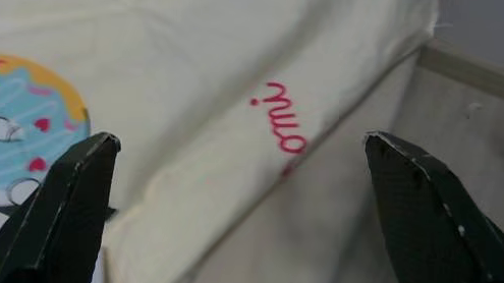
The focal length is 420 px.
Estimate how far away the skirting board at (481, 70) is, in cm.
87.1
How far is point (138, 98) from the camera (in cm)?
33.4
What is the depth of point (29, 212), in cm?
7.5
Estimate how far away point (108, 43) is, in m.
0.355
